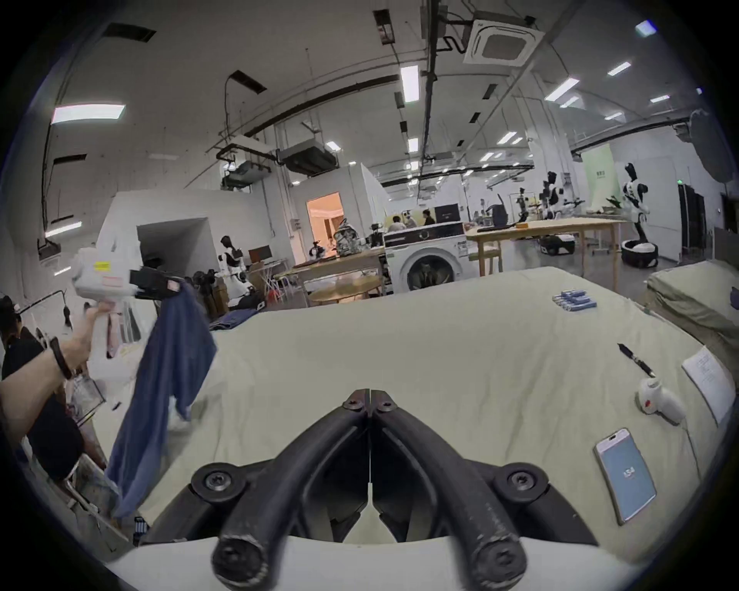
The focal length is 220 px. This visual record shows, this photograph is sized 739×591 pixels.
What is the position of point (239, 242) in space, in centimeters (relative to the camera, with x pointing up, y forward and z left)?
(141.8, 504.0, 343.9)

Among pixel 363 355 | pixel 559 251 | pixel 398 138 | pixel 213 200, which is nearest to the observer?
pixel 363 355

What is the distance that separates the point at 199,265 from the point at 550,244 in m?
7.81

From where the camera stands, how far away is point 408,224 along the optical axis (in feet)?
20.98

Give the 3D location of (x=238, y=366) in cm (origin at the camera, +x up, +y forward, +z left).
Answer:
(-24.2, 64.3, 44.9)

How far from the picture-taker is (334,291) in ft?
6.80

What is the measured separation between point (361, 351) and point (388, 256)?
3.451ft

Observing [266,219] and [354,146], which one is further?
[354,146]

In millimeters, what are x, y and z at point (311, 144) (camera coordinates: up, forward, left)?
(3729, 4430, 1433)

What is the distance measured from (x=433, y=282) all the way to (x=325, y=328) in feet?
3.46

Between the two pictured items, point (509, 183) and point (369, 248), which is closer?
point (369, 248)

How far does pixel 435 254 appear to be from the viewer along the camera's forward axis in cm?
149.0

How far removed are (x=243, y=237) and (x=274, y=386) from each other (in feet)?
19.42

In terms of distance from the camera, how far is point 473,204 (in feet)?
23.95

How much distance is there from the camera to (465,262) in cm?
146.9

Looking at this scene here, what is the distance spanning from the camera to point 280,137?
525.5 centimetres

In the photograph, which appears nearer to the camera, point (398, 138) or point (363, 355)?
point (363, 355)

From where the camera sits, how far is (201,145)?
4.42m

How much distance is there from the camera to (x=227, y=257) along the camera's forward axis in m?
3.45

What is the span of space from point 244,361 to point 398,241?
4.034 feet

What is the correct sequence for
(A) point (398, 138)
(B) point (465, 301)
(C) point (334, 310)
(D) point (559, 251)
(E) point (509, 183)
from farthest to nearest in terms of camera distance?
(A) point (398, 138), (E) point (509, 183), (D) point (559, 251), (C) point (334, 310), (B) point (465, 301)

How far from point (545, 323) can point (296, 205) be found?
723.2 centimetres

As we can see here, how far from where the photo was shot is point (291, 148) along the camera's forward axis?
4529 millimetres
